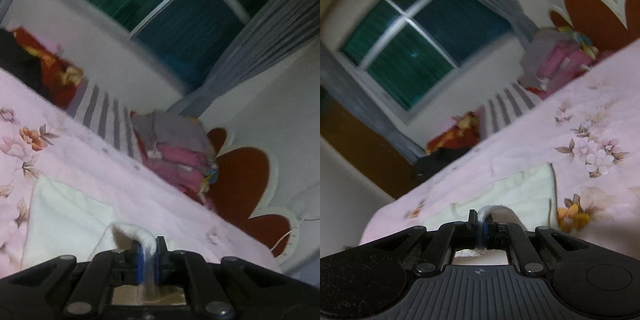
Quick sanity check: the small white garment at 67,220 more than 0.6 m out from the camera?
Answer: No
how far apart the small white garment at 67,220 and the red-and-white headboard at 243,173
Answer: 1.48 m
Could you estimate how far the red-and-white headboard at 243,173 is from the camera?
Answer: 1.60 m
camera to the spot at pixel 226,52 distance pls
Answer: 1.73 m
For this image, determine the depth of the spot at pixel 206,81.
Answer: 1.86 m
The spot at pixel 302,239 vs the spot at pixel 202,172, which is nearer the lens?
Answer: The spot at pixel 302,239
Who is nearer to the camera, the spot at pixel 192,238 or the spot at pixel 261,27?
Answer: The spot at pixel 192,238
